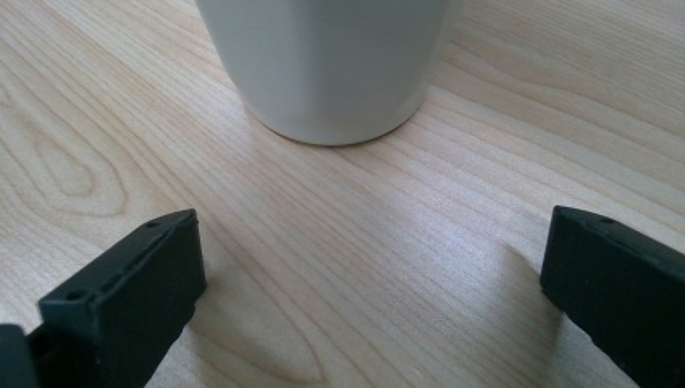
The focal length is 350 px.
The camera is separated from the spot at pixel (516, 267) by 9.8 cm.
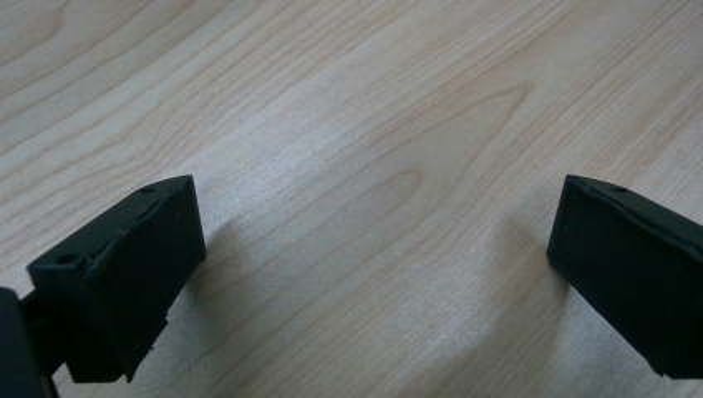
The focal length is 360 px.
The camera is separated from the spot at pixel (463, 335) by 9.1 cm.
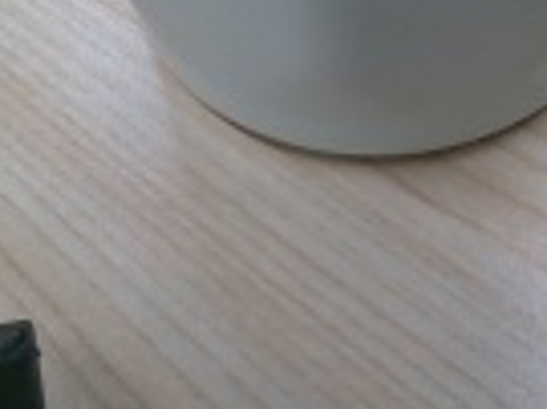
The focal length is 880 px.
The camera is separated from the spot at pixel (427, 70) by 9.9 cm.
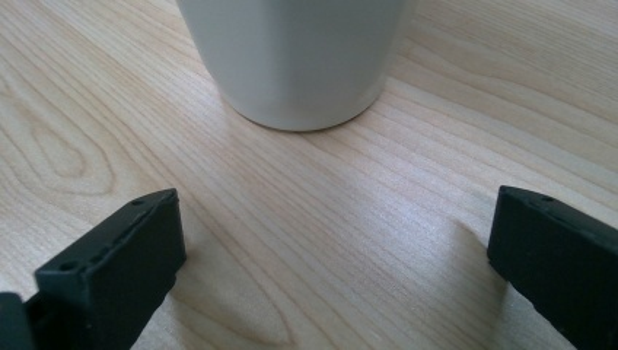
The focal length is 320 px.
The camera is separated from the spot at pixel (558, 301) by 6.3 cm.
